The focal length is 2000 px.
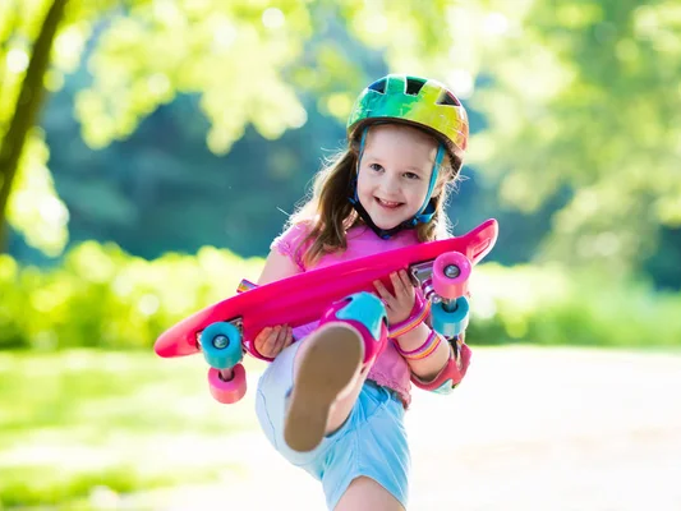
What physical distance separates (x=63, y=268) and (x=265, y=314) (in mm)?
22838

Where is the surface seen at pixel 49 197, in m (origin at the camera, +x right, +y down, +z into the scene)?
(-4.95, -0.99, 34.04)

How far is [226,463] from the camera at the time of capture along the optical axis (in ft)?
41.7

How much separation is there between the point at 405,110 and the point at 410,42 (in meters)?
18.6

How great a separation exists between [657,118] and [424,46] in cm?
1610

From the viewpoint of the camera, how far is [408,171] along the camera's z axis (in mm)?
5446

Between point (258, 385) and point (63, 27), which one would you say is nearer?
point (258, 385)

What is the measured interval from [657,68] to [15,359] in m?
16.5

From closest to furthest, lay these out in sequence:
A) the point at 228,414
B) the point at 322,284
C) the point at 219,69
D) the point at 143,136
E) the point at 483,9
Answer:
the point at 322,284 < the point at 228,414 < the point at 483,9 < the point at 219,69 < the point at 143,136

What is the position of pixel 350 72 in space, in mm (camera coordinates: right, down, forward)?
(141, -2529, 27647)

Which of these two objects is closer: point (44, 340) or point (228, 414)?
point (228, 414)

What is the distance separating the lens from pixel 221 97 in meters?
29.0

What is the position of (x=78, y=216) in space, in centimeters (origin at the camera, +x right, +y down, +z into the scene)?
(-808, -120, 6177)

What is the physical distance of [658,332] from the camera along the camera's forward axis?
119ft

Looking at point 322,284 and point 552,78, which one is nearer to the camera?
point 322,284

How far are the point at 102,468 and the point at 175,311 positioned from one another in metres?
14.3

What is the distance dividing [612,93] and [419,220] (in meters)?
31.3

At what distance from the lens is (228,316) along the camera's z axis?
5.10 metres

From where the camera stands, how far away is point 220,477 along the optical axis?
39.5ft

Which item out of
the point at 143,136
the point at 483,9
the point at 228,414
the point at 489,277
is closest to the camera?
the point at 228,414

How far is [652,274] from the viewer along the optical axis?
192 feet

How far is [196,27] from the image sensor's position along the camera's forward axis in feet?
88.3

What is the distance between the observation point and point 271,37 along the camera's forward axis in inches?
1053
